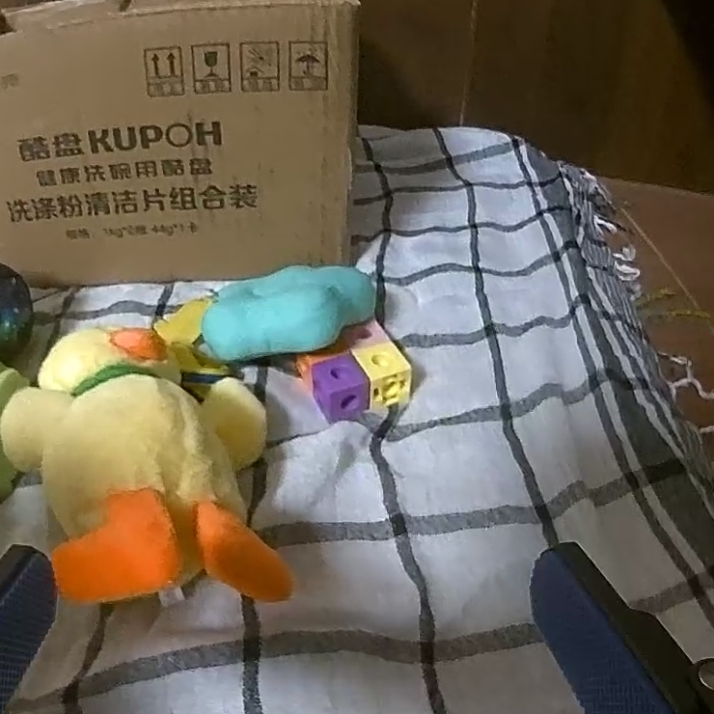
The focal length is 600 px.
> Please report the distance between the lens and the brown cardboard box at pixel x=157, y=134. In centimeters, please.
25.7 cm
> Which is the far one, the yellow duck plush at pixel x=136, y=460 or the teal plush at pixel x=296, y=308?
the teal plush
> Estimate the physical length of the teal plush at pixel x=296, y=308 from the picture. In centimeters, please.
7.6 cm
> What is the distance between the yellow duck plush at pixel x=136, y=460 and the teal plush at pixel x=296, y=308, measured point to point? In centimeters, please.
10.0 cm
